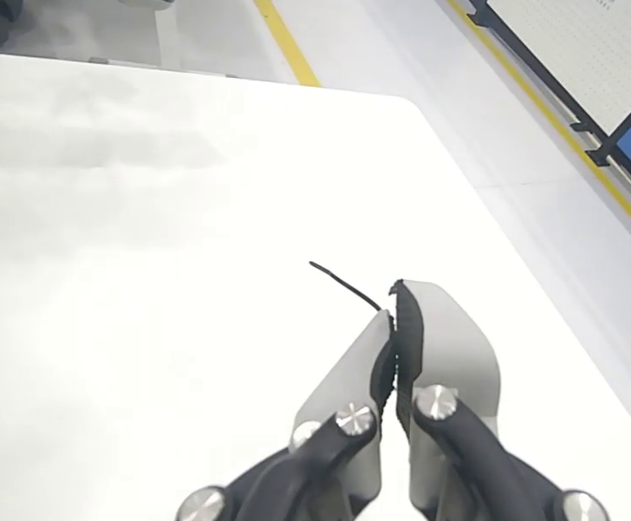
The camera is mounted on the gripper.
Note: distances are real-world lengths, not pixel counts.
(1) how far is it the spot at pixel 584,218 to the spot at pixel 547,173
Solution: approx. 30.3 centimetres
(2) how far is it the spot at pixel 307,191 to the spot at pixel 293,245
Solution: approx. 8.8 centimetres
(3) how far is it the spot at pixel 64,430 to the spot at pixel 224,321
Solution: approx. 13.6 centimetres
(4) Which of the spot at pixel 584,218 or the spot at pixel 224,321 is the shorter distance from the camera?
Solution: the spot at pixel 224,321
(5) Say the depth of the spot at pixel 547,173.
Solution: approx. 184.2 centimetres
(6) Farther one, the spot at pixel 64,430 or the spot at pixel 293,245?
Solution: the spot at pixel 293,245
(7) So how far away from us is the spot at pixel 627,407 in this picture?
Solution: approx. 112.0 centimetres
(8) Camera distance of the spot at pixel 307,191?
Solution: approx. 49.8 centimetres
